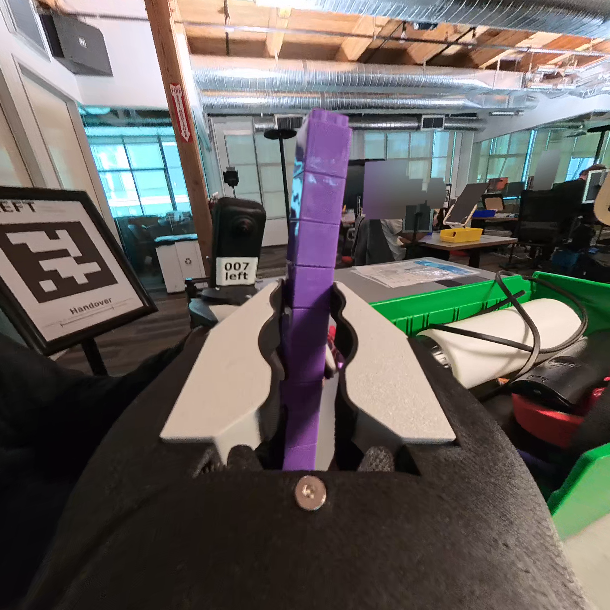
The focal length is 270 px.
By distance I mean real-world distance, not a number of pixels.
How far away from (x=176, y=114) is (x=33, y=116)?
121.8 cm

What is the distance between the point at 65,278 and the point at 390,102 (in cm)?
590.0

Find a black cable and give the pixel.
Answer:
(531,317)

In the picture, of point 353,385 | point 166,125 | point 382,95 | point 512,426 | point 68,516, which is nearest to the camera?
point 68,516

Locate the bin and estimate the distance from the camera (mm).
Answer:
(451, 307), 336 mm

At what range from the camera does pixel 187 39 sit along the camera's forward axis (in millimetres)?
3731

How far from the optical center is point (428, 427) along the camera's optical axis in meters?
0.07

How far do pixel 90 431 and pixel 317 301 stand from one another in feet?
1.04

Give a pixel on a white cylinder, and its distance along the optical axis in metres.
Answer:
(500,322), 0.291 metres

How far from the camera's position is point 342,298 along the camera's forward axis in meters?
0.12

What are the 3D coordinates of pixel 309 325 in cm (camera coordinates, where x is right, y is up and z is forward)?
(0.3, -1.1, 13.3)

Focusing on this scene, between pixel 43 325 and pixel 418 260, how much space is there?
98.8 centimetres

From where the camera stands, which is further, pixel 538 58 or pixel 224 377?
pixel 538 58

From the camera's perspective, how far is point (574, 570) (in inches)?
5.97

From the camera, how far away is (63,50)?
9.598 feet

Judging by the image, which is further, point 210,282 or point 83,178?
point 83,178

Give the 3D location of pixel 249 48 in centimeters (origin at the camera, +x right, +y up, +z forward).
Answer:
(-80.0, 376.5, 403.5)

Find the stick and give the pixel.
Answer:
(314, 252)

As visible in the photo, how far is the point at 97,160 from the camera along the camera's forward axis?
4.22m

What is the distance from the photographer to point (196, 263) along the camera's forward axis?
3868 millimetres

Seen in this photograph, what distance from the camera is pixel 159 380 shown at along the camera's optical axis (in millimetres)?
78
